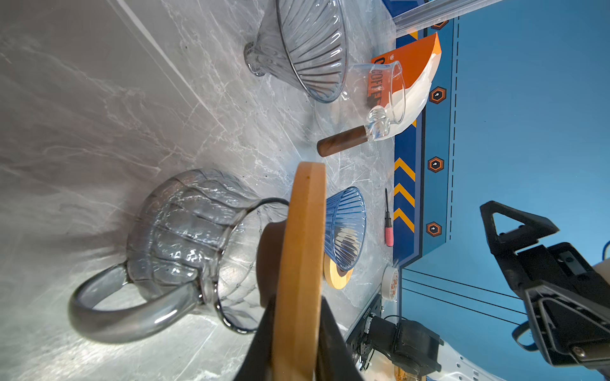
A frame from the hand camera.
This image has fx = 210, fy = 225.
### Measuring distance in pixels from the image's bottom edge, which of the tape roll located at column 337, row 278 or the dark handle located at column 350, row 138 is farther?
the dark handle

### Seen from the wrist camera, if a straight sideways move brings the gripper against the dark handle, which side of the dark handle, right or left, gets touched?
left

### If the photo is rotated 90 degrees clockwise, which ends up farther right: the tape roll or the dark handle?
the dark handle

